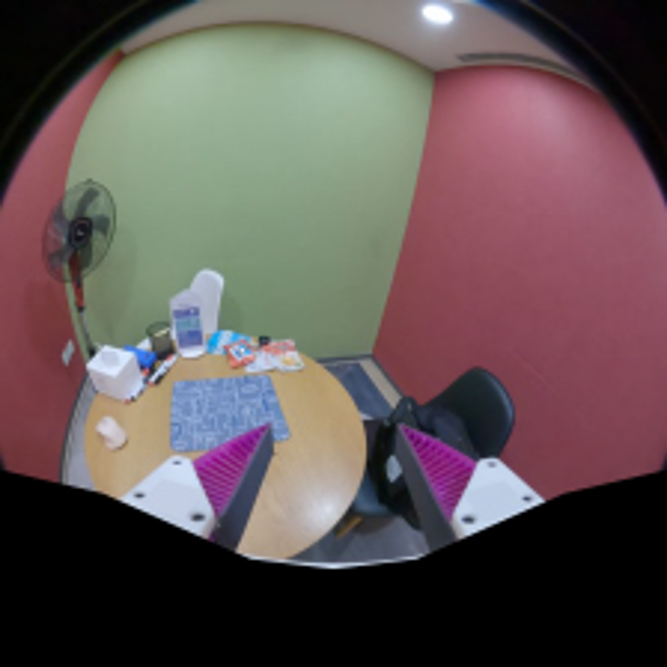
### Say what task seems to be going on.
Tabletop pick-and-place with a gripper

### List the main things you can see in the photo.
A round wooden table holds a blue patterned mat, a white box, colourful packets and other small items, with a standing fan and a black chair nearby.

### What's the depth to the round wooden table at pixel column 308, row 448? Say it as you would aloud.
five hundred seventy-six millimetres

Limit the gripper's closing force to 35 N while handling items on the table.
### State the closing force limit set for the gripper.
35 N

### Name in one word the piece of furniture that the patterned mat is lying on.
Table

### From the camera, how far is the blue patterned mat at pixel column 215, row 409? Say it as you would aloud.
six hundred eight millimetres

